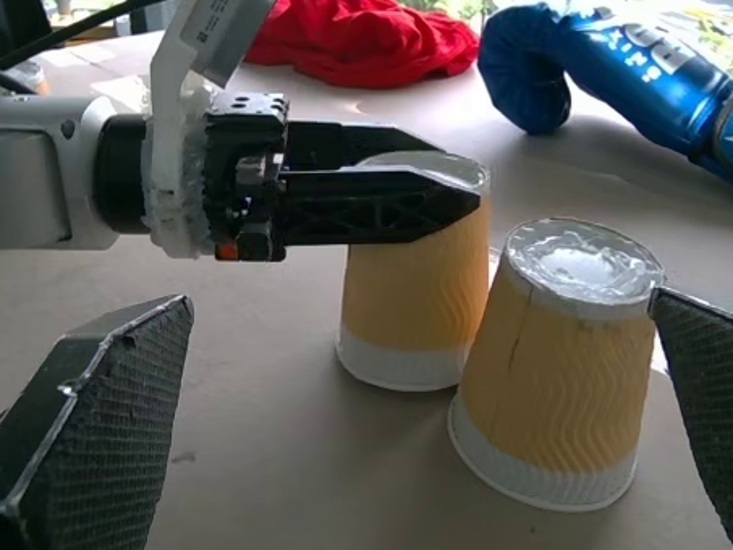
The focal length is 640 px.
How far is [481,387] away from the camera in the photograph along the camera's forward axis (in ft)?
0.750

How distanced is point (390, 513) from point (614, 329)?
94 mm

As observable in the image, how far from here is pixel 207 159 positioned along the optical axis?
215 millimetres

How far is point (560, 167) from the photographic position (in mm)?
451

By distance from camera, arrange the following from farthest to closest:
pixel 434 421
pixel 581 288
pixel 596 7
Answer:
pixel 596 7 → pixel 434 421 → pixel 581 288

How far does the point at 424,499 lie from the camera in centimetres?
22.0

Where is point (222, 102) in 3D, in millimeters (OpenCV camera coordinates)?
(-51, -61, 224)

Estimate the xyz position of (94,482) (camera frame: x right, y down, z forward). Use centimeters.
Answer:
(-2.9, 2.2, 6.9)

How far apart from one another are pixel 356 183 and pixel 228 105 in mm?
53

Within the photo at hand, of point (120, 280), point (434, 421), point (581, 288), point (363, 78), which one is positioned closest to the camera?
point (581, 288)

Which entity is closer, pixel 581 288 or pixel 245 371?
pixel 581 288

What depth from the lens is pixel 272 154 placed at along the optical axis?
0.217 meters

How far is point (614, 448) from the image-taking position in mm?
216

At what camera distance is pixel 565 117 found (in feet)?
1.679

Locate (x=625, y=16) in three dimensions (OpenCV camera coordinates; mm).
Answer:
(179, -179, 433)

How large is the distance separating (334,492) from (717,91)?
14.22 inches

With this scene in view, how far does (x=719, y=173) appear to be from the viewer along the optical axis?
416mm

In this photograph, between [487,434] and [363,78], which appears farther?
[363,78]

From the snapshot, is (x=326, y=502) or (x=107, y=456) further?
(x=326, y=502)

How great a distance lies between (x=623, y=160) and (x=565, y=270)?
0.967 feet

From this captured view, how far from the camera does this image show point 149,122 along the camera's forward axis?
217 millimetres

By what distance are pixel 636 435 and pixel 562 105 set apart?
34.2 centimetres

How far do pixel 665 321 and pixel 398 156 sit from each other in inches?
6.45
